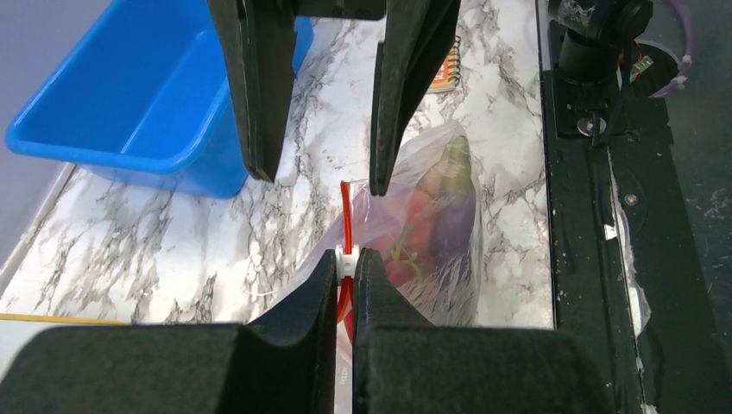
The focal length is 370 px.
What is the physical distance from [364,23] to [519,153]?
1.131ft

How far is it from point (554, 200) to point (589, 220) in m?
0.039

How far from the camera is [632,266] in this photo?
349 millimetres

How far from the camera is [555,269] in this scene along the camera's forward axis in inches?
14.45

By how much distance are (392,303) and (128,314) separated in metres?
0.480

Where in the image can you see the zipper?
(345,207)

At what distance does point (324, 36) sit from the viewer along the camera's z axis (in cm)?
61.3

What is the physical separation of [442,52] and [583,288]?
0.998ft

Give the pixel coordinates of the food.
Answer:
[414,233]

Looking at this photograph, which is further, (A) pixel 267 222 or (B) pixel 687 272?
(A) pixel 267 222

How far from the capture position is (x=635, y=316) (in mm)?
330

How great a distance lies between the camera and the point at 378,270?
0.391ft

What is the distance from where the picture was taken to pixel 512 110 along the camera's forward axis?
18.26 inches

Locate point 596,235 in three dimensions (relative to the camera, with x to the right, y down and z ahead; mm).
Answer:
(227, 24, 373)

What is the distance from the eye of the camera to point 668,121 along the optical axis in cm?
40.8

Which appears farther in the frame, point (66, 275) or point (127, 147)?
point (127, 147)

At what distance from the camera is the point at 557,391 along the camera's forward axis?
30 mm

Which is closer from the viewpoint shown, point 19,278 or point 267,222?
point 267,222

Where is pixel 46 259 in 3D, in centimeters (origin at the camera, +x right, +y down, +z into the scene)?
(-45.8, 6.7, 52.4)
